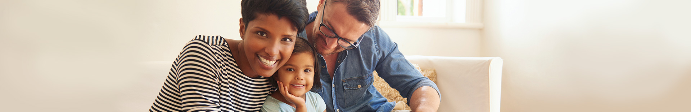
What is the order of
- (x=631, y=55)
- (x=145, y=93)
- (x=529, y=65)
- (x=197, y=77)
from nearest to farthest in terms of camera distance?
(x=197, y=77) < (x=145, y=93) < (x=631, y=55) < (x=529, y=65)

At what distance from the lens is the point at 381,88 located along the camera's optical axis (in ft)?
3.96

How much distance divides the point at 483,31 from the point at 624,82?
2.80ft

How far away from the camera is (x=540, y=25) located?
1.68 meters

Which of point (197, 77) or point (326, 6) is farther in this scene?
point (326, 6)

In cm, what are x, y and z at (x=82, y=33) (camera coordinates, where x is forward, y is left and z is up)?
(82, 56, 5)

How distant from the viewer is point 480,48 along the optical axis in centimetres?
208

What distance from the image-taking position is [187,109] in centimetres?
67

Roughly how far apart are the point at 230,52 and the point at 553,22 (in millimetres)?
1386

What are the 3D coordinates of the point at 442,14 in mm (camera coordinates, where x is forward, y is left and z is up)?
(2053, -518, 217)

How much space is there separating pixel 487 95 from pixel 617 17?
53 centimetres

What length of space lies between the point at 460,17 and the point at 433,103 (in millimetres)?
1215

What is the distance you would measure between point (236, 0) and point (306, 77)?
44 centimetres

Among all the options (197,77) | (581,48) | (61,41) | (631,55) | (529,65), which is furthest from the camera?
(529,65)

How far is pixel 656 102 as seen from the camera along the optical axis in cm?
114

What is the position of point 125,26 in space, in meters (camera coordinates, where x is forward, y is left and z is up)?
(0.88, 0.50, 0.07)

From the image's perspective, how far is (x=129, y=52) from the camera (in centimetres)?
89

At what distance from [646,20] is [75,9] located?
59.3 inches

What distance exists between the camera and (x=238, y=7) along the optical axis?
1124 millimetres

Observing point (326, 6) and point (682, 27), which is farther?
point (682, 27)

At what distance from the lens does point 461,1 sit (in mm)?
2025

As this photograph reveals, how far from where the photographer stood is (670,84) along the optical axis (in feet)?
3.59

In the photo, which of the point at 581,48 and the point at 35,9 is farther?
the point at 581,48
